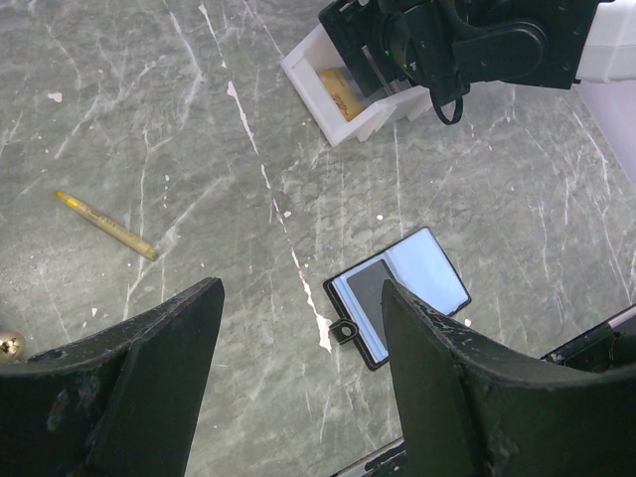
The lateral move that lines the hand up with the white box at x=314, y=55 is 0.9 cm left.
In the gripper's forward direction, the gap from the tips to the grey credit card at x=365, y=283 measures 15.2 cm.
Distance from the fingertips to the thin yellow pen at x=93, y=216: 29.5 cm.
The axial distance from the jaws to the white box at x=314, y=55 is 37.1 cm.
